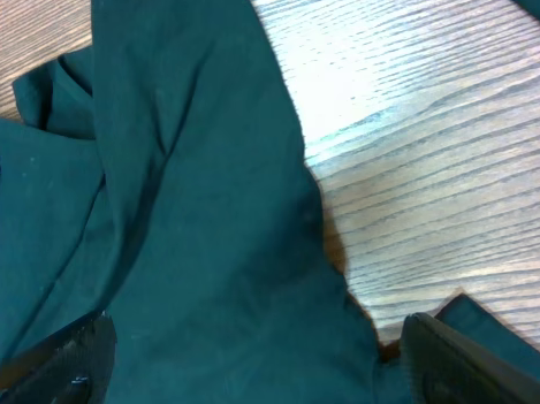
1. How far would the fingers have to move in a straight line to touch the cloth near column 146, row 219? Tell me briefly.
Approximately 21.6 cm.
